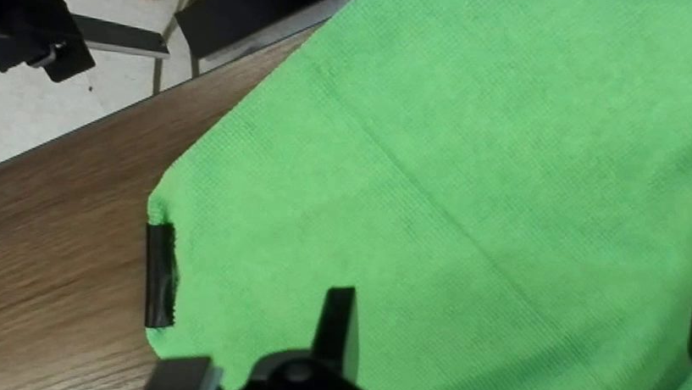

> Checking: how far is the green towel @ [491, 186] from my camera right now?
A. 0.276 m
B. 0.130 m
A. 0.276 m
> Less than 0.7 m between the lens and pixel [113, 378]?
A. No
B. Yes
B. Yes
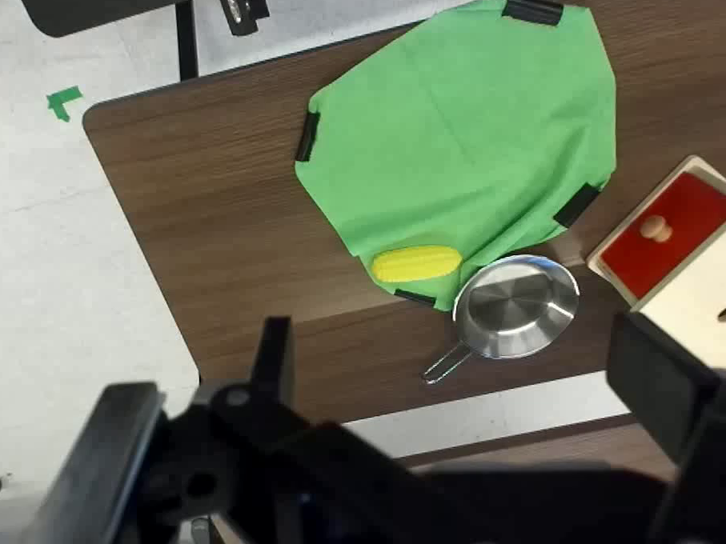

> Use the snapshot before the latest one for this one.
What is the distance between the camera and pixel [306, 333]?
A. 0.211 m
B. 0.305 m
B. 0.305 m
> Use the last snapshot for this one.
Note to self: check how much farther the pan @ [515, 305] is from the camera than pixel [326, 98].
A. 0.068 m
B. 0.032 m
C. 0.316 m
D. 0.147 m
D. 0.147 m
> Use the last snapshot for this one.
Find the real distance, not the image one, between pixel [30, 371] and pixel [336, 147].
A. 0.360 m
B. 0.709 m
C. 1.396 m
C. 1.396 m
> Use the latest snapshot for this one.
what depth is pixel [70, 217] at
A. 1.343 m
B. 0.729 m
A. 1.343 m
